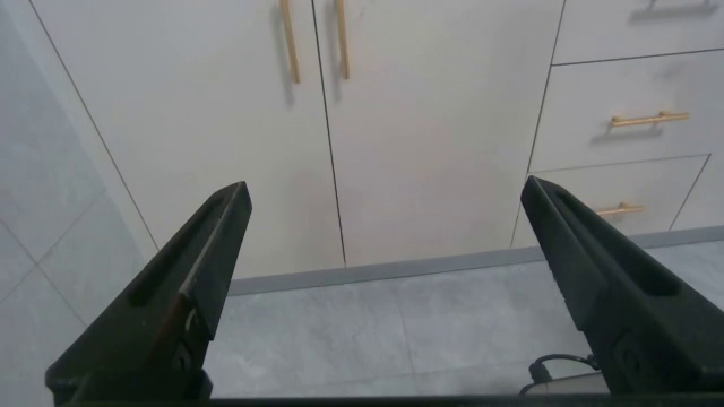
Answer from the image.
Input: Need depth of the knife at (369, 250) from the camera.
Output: not in frame
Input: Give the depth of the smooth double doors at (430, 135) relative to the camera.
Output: about 72.6 centimetres
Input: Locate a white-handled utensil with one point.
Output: not in this picture
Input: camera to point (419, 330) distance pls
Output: about 90.2 centimetres
